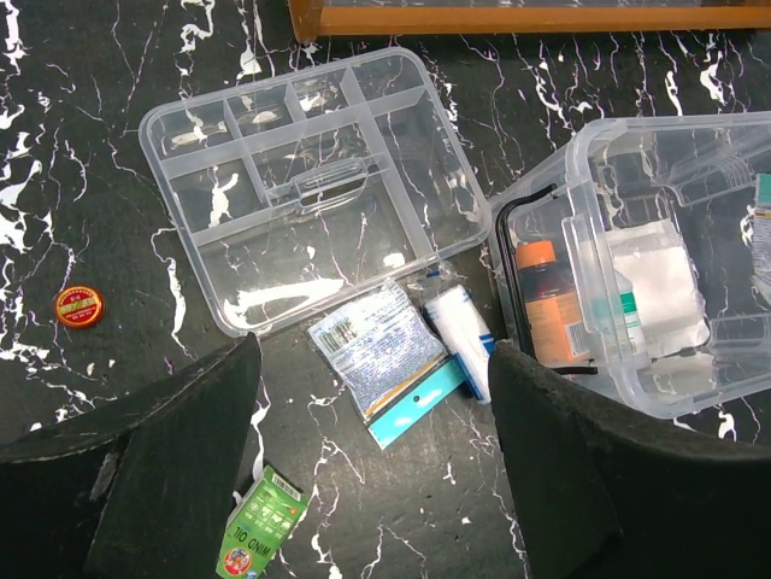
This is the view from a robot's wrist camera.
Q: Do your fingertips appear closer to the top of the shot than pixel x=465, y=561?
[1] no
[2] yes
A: 2
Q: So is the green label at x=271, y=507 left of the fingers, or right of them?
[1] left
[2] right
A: 1
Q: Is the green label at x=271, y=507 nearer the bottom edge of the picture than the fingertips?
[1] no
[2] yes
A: 2
